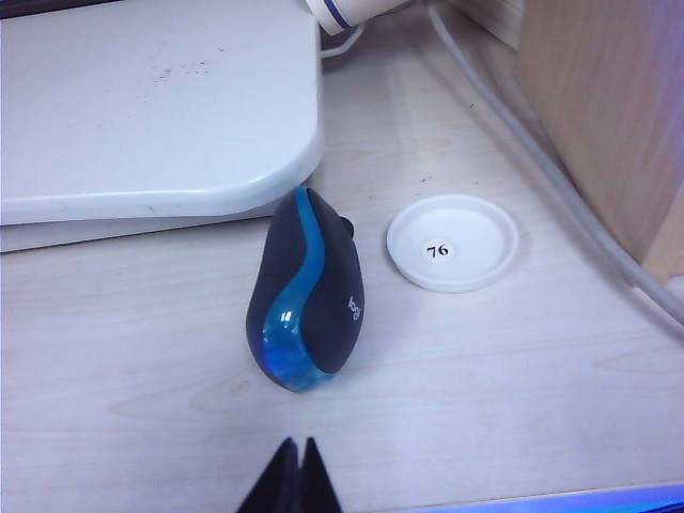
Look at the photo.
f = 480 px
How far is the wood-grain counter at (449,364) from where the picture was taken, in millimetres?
about 214 mm
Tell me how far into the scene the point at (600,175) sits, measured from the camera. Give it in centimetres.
about 24.1 cm
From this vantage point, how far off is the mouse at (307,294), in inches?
about 7.4 in
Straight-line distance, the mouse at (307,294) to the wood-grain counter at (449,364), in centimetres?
about 7.4 cm
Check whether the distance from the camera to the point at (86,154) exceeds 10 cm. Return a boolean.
true
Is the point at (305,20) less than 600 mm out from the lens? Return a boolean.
true
